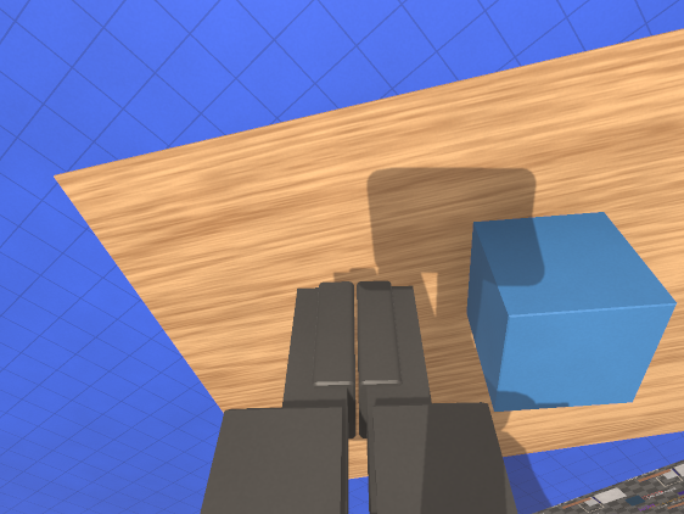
If I'm looking through this camera, how far away is the spot at (x=102, y=284)? Reply in plain English.
The range from the camera to the spot at (x=102, y=284) is 7.1 in.
Work out whether the cube near (x=562, y=312) or the spot at (x=467, y=386) is the more distant one. Reply in plain English.
Looking at the cube near (x=562, y=312) and the spot at (x=467, y=386), the one further back is the spot at (x=467, y=386).
The spot at (x=667, y=224) is less than 3 in from camera, true? True or false?
false
Determine whether the spot at (x=429, y=11) is located at a distance greater than 2.2 in from the camera. True or false?
true
What distance is there between the cube near (x=562, y=312) and the spot at (x=429, y=11)? Reply in plain English.
The Euclidean distance from the cube near (x=562, y=312) to the spot at (x=429, y=11) measures 3.4 in.
The spot at (x=522, y=50) to the spot at (x=102, y=284), how far? Reply in plain English.
Taking depth into account, the spot at (x=522, y=50) and the spot at (x=102, y=284) are 6.5 in apart.
